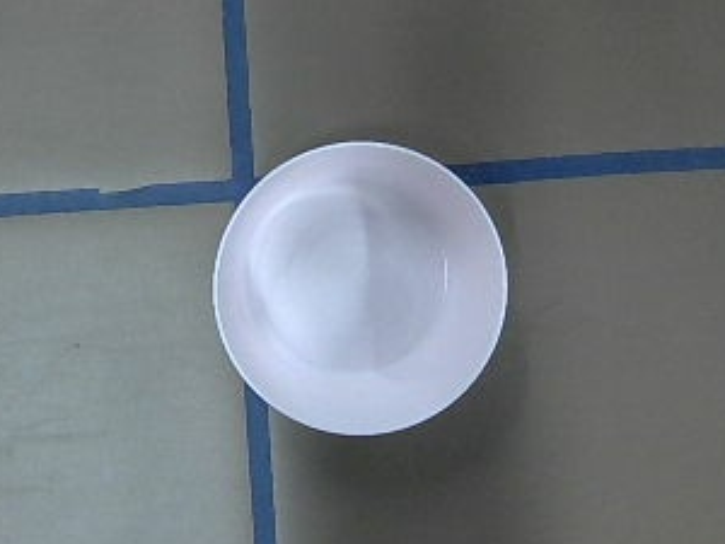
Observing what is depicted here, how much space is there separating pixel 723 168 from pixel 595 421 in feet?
0.414

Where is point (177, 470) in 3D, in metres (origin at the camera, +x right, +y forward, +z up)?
(-0.083, 0.503, -0.088)

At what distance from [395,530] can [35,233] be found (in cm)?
20.9

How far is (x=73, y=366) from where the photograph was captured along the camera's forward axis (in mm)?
494

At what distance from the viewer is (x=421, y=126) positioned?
1.630 ft

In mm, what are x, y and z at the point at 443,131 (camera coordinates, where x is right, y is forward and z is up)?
(36, 498, 62)

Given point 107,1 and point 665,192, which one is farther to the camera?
point 665,192

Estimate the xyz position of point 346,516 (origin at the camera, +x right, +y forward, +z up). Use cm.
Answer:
(-0.8, 51.2, -10.9)

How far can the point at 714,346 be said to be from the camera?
1.704 feet

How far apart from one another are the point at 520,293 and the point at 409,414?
82mm

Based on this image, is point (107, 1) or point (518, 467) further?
point (518, 467)

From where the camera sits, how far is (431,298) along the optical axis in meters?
0.499

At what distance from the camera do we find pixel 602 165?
1.658 feet

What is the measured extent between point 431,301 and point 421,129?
0.076 metres

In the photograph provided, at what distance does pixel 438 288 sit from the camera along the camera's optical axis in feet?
1.633

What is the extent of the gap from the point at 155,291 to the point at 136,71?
0.321 feet

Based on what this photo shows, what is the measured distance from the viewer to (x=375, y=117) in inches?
19.47

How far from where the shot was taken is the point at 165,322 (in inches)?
19.52

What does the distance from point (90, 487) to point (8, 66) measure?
19.1 cm

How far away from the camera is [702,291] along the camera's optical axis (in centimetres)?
51.6
